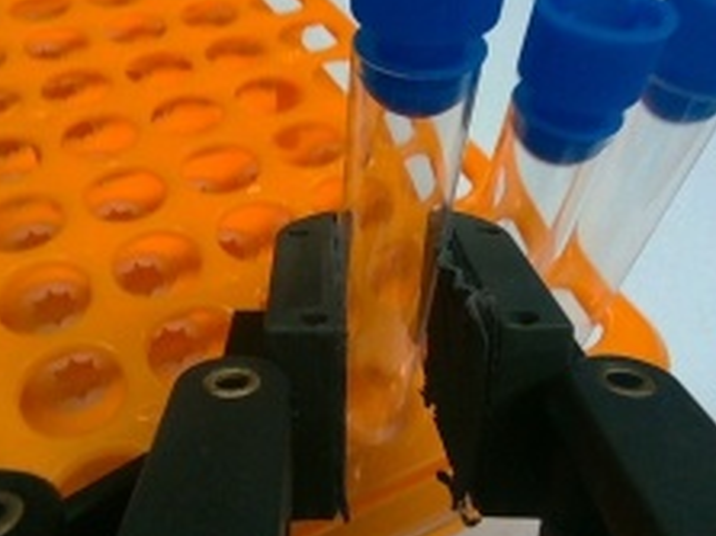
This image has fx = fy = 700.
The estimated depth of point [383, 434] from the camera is 97 millimetres.
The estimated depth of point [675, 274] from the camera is 221 millimetres.
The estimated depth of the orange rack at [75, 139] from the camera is 166 millimetres.
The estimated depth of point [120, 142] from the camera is 165 millimetres.
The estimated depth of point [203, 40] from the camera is 197 millimetres.
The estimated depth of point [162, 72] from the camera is 189 millimetres.
